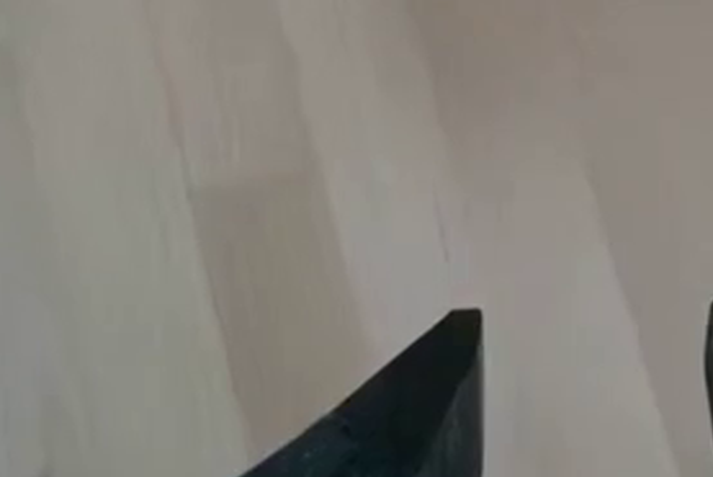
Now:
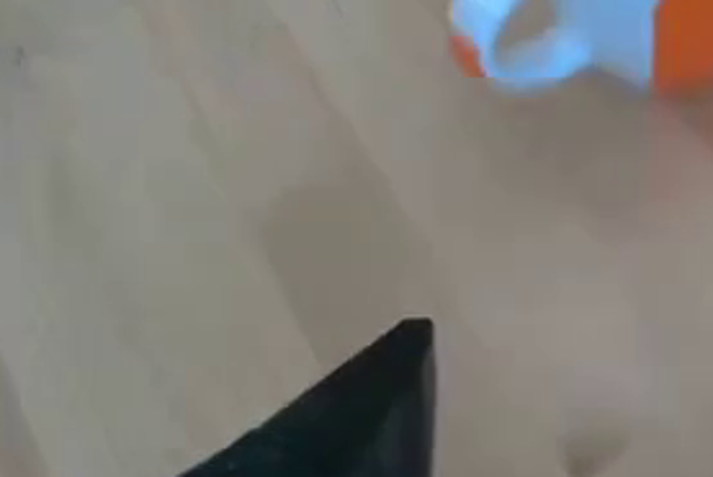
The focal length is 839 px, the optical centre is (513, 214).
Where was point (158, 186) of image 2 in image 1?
[107, 121]
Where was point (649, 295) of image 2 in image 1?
[522, 376]
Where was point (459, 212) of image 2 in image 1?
[385, 248]
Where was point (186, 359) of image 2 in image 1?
[92, 300]
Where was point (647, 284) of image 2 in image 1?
[523, 366]
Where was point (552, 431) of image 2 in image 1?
hidden
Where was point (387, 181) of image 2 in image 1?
[329, 197]
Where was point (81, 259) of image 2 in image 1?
[9, 166]
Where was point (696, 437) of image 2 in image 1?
out of view
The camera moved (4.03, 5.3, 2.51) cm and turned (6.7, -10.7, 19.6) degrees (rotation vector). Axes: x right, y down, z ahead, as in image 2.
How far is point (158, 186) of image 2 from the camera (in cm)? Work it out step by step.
In image 1: (107, 121)
Lens distortion: small
With the camera's turn undone = (107, 121) rotated by (-6.7, 10.7, -19.6) degrees = (292, 327)
Shift in y = 327 - 186 = 141 px
Pixels from centre = 327 - 214 = 113 px
Depth = (focal length × move down - pixels from centre × move ahead) / shift = (839 × 5.3 - 113 × 2.51) / 141 = (4446.7 - 283.63) / 141 = 4163.07 / 141 = 29.5 cm
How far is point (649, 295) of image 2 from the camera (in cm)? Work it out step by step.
In image 1: (522, 376)
Lens distortion: small
With the camera's turn undone = (522, 376) rotated by (-6.7, 10.7, -19.6) degrees = (755, 444)
Shift in y = 444 - 295 = 149 px
Pixels from centre = 444 - 214 = 230 px
Depth = (focal length × move down - pixels from centre × move ahead) / shift = (839 × 5.3 - 230 × 2.51) / 149 = (4446.7 - 577.3) / 149 = 3869.4 / 149 = 26.0 cm
